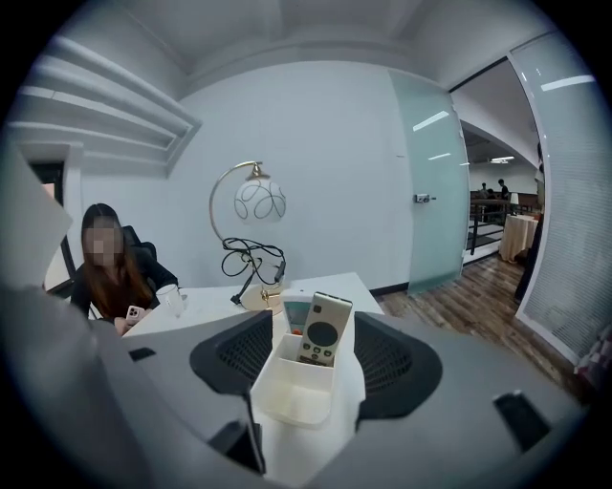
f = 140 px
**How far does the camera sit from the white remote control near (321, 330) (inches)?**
5.7 in.

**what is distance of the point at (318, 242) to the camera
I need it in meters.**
1.233 m from the camera.

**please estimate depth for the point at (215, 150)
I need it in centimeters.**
Maybe 102.8 cm.

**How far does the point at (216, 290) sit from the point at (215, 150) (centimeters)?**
Approximately 124.1 cm.

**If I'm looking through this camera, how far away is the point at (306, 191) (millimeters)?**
It's about 1127 mm away.

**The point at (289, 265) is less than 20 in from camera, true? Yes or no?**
No

